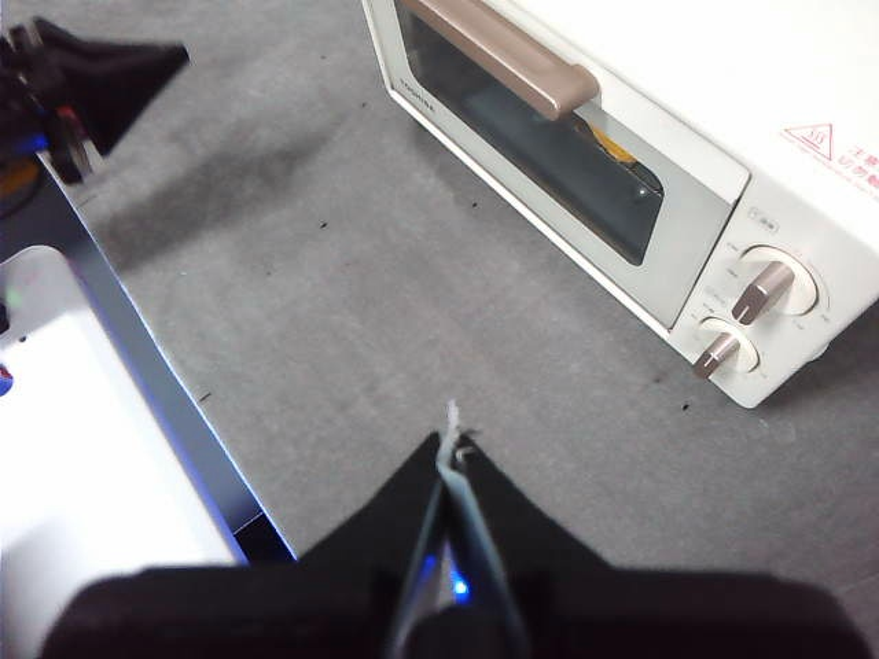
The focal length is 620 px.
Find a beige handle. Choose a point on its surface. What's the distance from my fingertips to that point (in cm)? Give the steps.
Where the fingertips would meet: at (450, 446), depth ≈ 13.4 cm
Beige handle: at (554, 85), depth ≈ 27.6 cm
Ahead = object depth − fingertip depth = 27.6 − 13.4 = 14.2 cm
Right of the fingertips ≈ 4.6 cm
Down from the fingertips ≈ -13.4 cm
Distance = √(ahead² + right² + down²) = √(14.2² + 4.6² + (-13.4)²) = 20.1 cm
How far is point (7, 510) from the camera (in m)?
0.416
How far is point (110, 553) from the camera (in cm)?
39.8
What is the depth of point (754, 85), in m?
0.250
